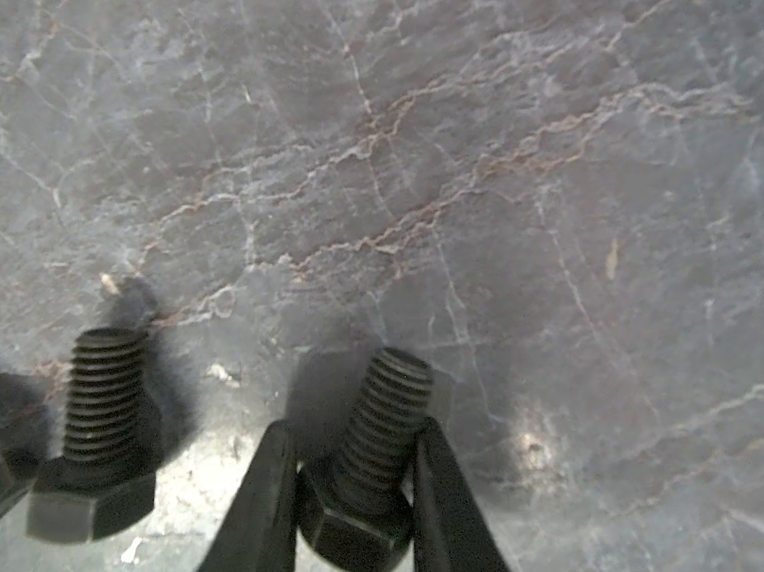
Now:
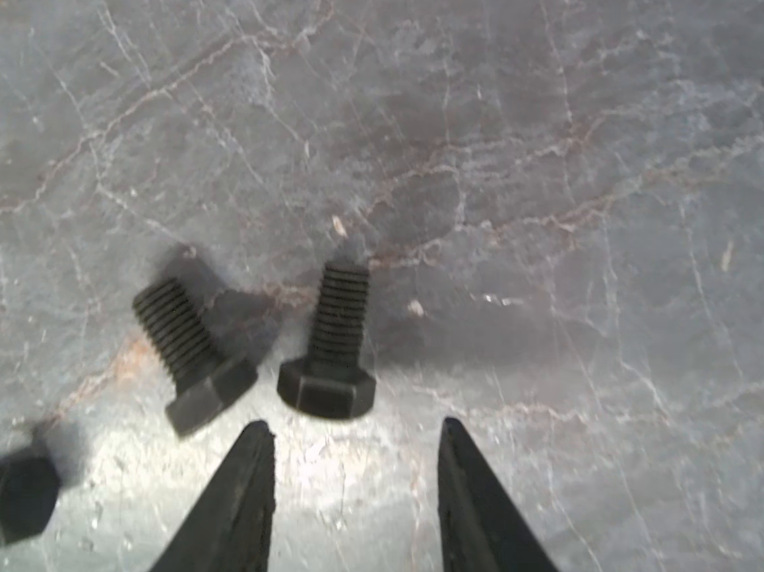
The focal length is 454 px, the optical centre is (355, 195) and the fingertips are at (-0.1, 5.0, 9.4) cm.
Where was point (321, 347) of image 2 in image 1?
[72, 446]
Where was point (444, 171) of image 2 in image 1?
[221, 200]
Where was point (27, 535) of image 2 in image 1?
out of view
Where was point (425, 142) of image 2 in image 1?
[192, 167]
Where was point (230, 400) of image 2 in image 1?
out of view
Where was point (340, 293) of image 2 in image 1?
[85, 375]
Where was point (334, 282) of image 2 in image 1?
[78, 363]
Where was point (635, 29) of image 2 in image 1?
out of view
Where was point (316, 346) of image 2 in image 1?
[68, 446]
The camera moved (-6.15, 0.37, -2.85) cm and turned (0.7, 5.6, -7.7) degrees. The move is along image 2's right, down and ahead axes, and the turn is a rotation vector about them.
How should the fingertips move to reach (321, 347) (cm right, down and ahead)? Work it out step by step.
In image 1: (72, 446)
Lens distortion: small
Corrected for the turn = (72, 446) rotated by (-0.7, -5.6, 7.7) degrees = (-31, 426)
Disparity in x = -31 - 321 = -352 px
Pixels from centre = -31 - 355 = -386 px
Depth = (focal length * move right - pixels from centre * move ahead) / disparity = (454 * (-6.15) - (-386) * (-2.85)) / (-352) = (-2792.1 - 1100.1) / (-352) = -3892.2 / (-352) = 11.1 cm
Right of the camera ≈ -0.8 cm
Down from the camera ≈ 3.5 cm
Offset = (right, down, depth) - fingertips = (-0.8, 3.5, 11.1) - (-0.1, 5.0, 9.4) = (-0.7, -1.5, 1.7) cm
If I closed now, would that point be between the fingertips? no
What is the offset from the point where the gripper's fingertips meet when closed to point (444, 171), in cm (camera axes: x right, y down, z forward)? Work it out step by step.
In image 1: (221, 200)
Lens distortion: small
Corrected for the turn = (221, 200) rotated by (-0.7, -5.6, 7.7) degrees = (171, 184)
Disparity in x = 171 - 444 = -273 px
Pixels from centre = 171 - 355 = -184 px
Depth = (focal length * move right - pixels from centre * move ahead) / disparity = (454 * (-6.15) - (-184) * (-2.85)) / (-273) = (-2792.1 - 524.4) / (-273) = -3316.5 / (-273) = 12.1 cm
Right of the camera = (x - centre x) * depth / focal length = (444 - 355) * 12.1 / 454 = 2.4 cm
Down from the camera = (y - centre y) * depth / focal length = (171 - 195) * 12.1 / 454 = -0.6 cm
Offset = (right, down, depth) - fingertips = (2.4, -0.6, 12.1) - (-0.1, 5.0, 9.4) = (2.5, -5.6, 2.7) cm
If I closed now, would that point be between the fingertips? no
